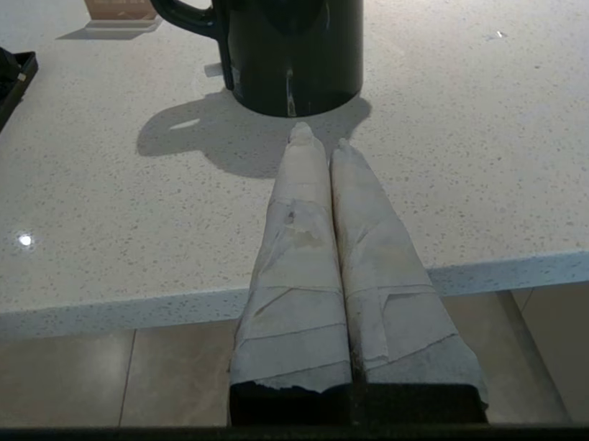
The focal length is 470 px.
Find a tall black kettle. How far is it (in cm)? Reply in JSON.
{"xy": [293, 15], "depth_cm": 37.8}
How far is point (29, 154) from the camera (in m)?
0.434
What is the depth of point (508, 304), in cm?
116.1
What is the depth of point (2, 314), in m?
0.315
